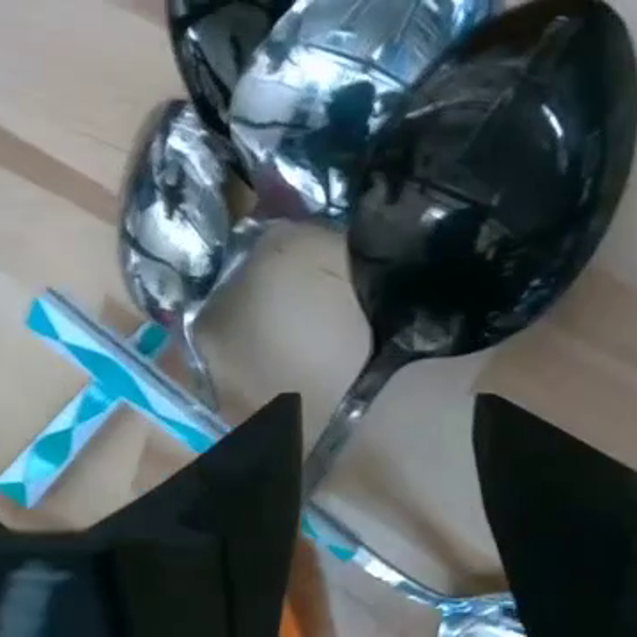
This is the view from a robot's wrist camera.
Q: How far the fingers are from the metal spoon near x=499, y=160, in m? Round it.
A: 0.05 m
